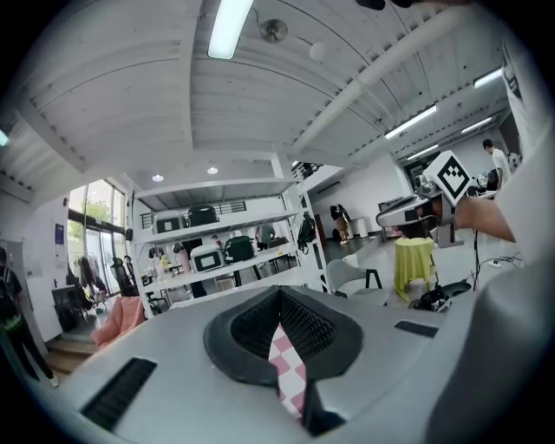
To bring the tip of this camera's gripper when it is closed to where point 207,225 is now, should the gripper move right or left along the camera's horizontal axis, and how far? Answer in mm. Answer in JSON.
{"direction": "left", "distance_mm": 651}

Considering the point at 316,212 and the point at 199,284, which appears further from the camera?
the point at 316,212

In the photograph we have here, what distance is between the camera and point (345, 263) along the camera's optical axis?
4.192ft

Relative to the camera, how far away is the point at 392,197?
11.288ft

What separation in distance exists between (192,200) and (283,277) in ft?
5.091

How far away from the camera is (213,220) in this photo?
130.2 cm

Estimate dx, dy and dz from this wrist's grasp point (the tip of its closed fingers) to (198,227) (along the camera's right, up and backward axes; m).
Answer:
(-0.724, -0.008, -0.942)

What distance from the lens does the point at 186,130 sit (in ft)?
4.002

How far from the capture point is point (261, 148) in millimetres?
2129

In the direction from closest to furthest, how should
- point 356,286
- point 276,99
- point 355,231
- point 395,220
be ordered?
point 395,220, point 276,99, point 356,286, point 355,231

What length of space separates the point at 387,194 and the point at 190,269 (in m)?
5.334

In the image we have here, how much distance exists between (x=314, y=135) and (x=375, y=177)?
10.411 feet

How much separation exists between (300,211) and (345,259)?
1.554m

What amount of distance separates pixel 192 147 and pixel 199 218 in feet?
3.792

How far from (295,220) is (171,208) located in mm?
1779

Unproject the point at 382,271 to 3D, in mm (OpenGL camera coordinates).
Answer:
(1876, -926, -1908)

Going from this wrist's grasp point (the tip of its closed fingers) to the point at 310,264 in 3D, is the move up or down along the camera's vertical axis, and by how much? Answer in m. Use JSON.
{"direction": "down", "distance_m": 0.658}

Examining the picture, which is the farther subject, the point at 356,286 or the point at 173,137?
the point at 356,286

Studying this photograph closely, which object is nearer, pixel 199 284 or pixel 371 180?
pixel 199 284

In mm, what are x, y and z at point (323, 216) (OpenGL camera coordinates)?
(1950, 193, -5606)

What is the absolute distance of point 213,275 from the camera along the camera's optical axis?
3.380ft

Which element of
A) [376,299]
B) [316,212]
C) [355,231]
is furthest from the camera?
[316,212]

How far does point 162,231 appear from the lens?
3.345 feet

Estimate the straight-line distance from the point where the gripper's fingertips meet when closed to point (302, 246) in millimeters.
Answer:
1416

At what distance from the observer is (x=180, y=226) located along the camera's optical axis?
112.4 cm

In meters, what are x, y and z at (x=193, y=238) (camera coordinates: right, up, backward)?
(-1.084, -0.233, -1.489)

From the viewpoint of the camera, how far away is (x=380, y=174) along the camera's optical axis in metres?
3.625
